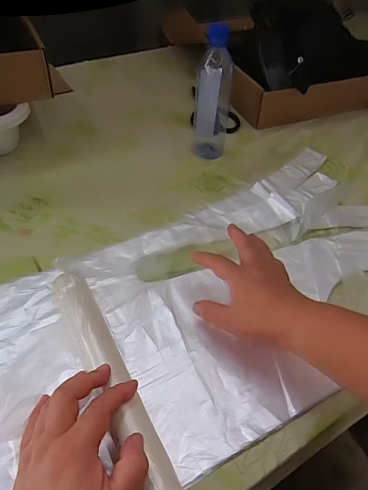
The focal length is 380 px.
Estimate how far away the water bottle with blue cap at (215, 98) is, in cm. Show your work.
Edges: (220, 22), (206, 159)
True size ≈ 22.8 cm
Size in pixels = √((220 - 206)² + (159 - 22)²) = 138 px
Depth = focal length · true size / size in pixels = 380 · 22.8 / 138 = 62.8 cm
